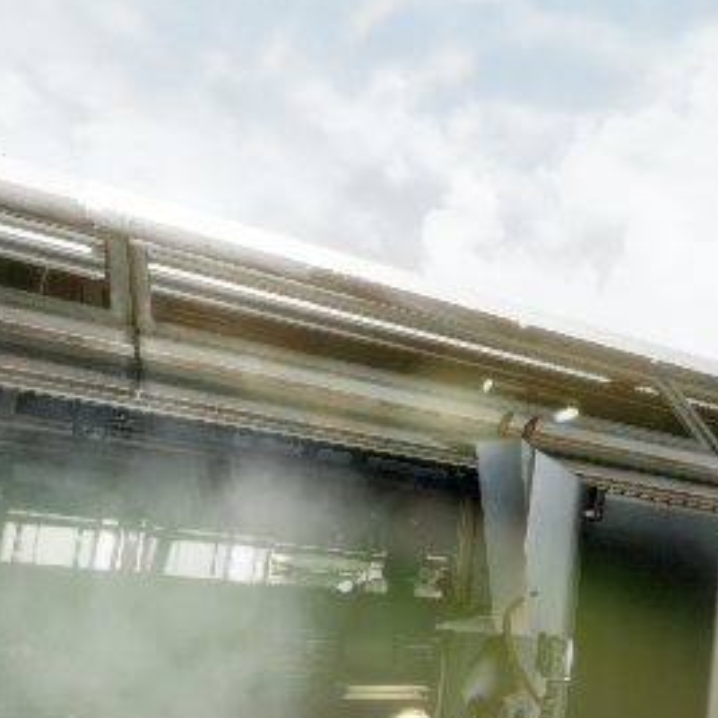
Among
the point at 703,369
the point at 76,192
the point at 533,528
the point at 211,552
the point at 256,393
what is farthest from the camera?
the point at 211,552

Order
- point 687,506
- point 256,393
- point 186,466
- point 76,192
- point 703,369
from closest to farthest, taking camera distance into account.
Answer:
point 256,393
point 687,506
point 76,192
point 703,369
point 186,466

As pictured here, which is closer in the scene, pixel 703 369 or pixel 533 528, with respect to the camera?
pixel 533 528

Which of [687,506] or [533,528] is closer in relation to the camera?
[533,528]

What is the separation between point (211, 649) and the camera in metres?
11.4

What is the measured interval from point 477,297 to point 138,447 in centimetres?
474

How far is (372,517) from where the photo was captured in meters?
12.7

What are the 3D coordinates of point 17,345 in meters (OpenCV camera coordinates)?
(-1.30, -0.03, 3.33)

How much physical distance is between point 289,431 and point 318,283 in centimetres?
297

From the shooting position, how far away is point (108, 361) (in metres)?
3.48

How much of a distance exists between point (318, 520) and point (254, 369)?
8793 millimetres

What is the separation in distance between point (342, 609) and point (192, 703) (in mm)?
2971

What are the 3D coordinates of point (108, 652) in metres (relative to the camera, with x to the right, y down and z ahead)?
(-3.18, 3.76, 10.59)

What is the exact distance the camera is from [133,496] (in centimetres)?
1108

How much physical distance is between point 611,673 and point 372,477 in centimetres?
744

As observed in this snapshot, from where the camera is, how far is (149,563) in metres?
11.2

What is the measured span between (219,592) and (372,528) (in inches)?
98.6

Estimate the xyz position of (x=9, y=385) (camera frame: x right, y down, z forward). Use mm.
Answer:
(-1234, 114, 3065)

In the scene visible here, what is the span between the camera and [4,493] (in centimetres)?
1056

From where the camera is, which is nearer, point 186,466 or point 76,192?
point 76,192

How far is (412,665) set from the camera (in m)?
12.3

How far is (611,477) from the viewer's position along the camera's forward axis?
4464mm

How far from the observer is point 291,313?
5320 millimetres
